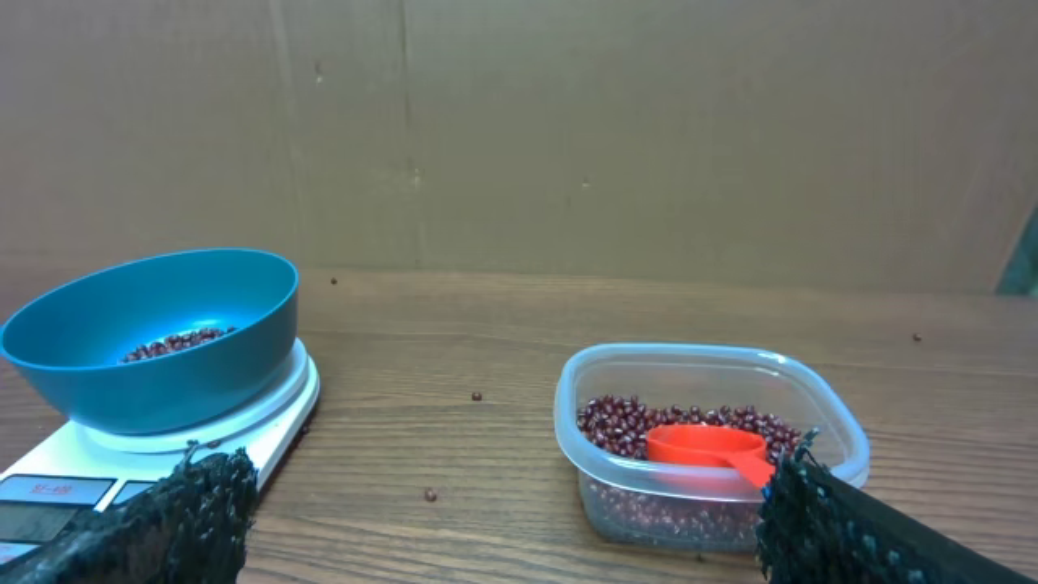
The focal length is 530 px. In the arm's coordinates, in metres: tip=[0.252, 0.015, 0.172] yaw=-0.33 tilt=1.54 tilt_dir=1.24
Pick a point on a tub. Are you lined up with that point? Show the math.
Tub: pixel (665, 516)
Going straight down, the gripper lands: below the picture
Gap right in the picture ≈ 0.078 m
Gap up in the picture ≈ 0.123 m
Picture right, in the arm's axes = (cos(yaw), sin(yaw)) = (cos(-0.33), sin(-0.33)) = (0.946, -0.324)
Picture up, in the arm's axes = (-sin(yaw), cos(yaw)) = (0.324, 0.946)
Move = gap right × picture right + gap up × picture up = 0.078 × (0.946, -0.324) + 0.123 × (0.324, 0.946) = (0.114, 0.091) m
Target = tip + move = (0.252, 0.015) + (0.114, 0.091) = (0.366, 0.106) m
Length of the move = √(0.114² + 0.091²) = 0.146 m
Lined up (within 0.02 m)? 0.146 ≥ 0.02, so no
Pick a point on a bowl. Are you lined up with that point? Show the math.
Bowl: pixel (154, 343)
Going straight down, the gripper lands: below the picture
Gap right in the picture ≈ -0.278 m
Gap up in the picture ≈ 0.273 m
Picture right, in the arm's axes = (cos(yaw), sin(yaw)) = (cos(-0.33), sin(-0.33)) = (0.946, -0.324)
Picture up, in the arm's axes = (-sin(yaw), cos(yaw)) = (0.324, 0.946)
Move = gap right × picture right + gap up × picture up = -0.278 × (0.946, -0.324) + 0.273 × (0.324, 0.946) = (-0.175, 0.348) m
Target = tip + move = (0.252, 0.015) + (-0.175, 0.348) = (0.077, 0.363) m
Length of the move = √((-0.175)² + 0.348²) = 0.390 m
Lined up (within 0.02 m)? 0.390 ≥ 0.02, so no
